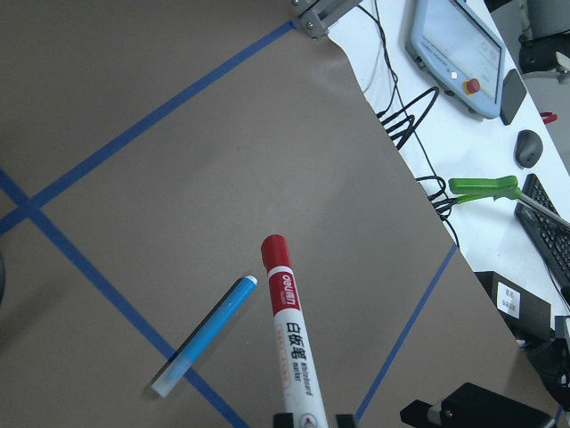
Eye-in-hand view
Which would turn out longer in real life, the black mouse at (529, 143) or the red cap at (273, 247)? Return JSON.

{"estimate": "black mouse"}

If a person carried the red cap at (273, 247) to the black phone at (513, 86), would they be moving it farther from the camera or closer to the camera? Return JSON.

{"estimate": "farther"}

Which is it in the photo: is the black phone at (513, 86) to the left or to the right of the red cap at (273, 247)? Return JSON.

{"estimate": "right"}

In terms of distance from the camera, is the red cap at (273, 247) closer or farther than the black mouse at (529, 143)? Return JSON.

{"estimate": "closer"}

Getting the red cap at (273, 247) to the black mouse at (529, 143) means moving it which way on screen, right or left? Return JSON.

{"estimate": "right"}

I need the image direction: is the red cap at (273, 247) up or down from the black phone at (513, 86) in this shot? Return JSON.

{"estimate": "down"}

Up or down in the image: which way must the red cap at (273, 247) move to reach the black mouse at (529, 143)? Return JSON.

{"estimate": "up"}

